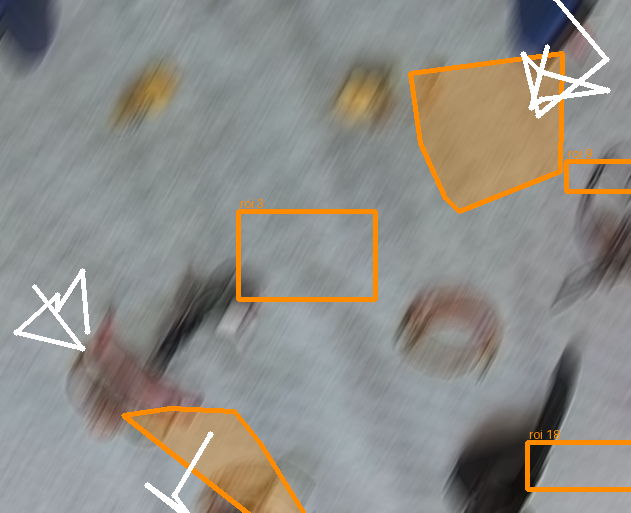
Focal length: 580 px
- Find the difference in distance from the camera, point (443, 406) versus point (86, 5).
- 0.125 metres.
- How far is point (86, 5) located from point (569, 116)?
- 0.272 metres.
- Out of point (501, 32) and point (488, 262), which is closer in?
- Point (501, 32).
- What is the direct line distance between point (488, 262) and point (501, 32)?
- 0.135 metres.
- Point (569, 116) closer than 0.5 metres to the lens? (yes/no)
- Yes.
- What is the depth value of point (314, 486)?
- 0.404 metres.
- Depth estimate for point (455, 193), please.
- 0.321 metres.
